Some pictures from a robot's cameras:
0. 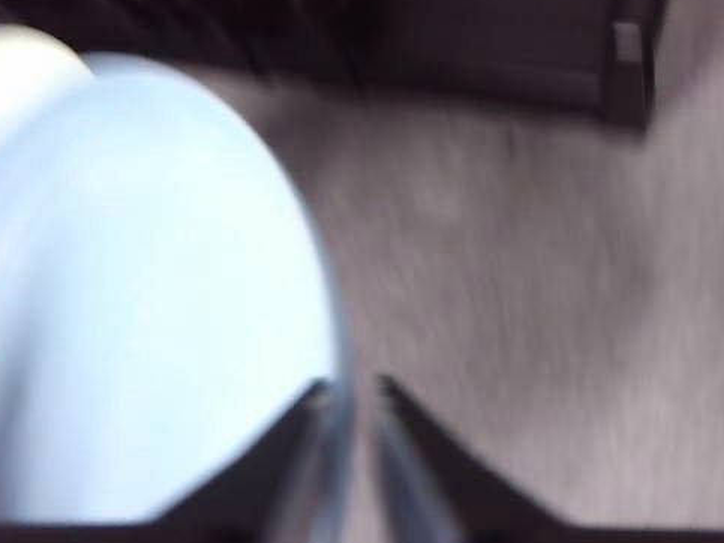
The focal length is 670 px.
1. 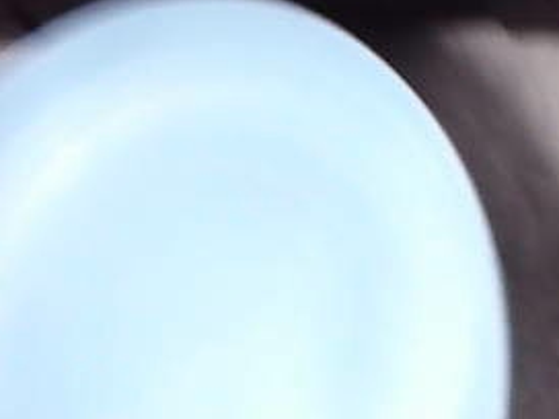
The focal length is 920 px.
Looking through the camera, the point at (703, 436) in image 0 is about 9.3 inches away.
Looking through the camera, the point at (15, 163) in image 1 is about 11.6 inches away.
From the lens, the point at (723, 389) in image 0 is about 9.2 inches away.
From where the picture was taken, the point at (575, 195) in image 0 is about 10.2 inches away.
